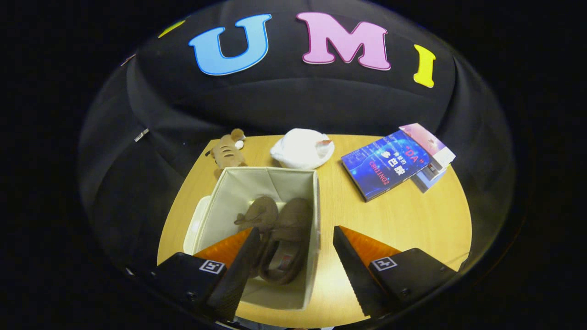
estimated depth of pixel <326, 222> ... 36.4 centimetres
line length pixel <303, 112> to pixel <200, 162> ... 54.0 centimetres
pixel <303, 112> distance from viewpoint ... 60.1 centimetres
estimated 3D distance, pixel <226, 76> to pixel <326, 222> ... 69.3 centimetres
closest between pixel <241, 249> and pixel <200, 162> ... pixel <241, 249>
pixel <226, 76> depth value ... 43.7 centimetres
